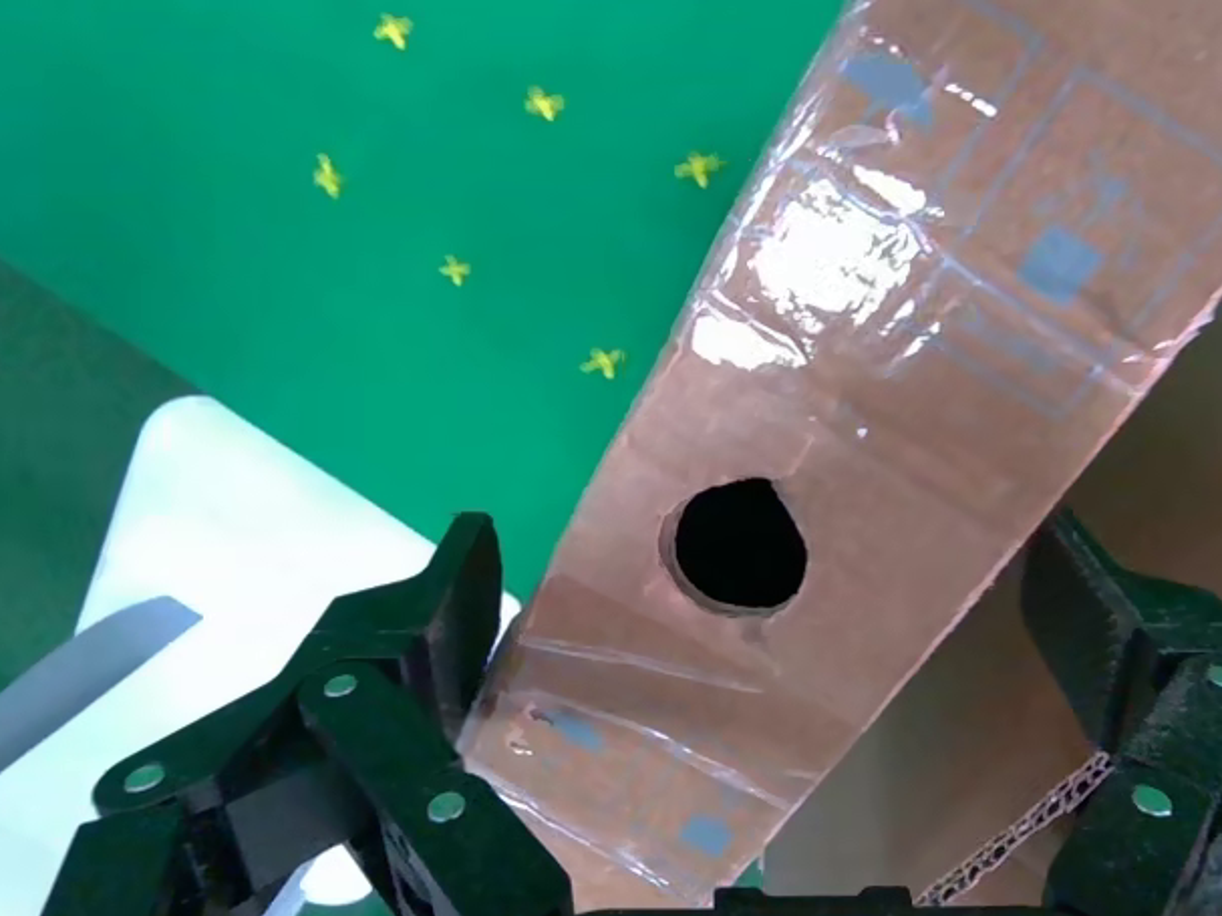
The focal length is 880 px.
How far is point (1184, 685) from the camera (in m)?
0.101
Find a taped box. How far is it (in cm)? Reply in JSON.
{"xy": [1043, 160], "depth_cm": 9.5}
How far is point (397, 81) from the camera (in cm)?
31.6
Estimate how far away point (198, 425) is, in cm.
75.3
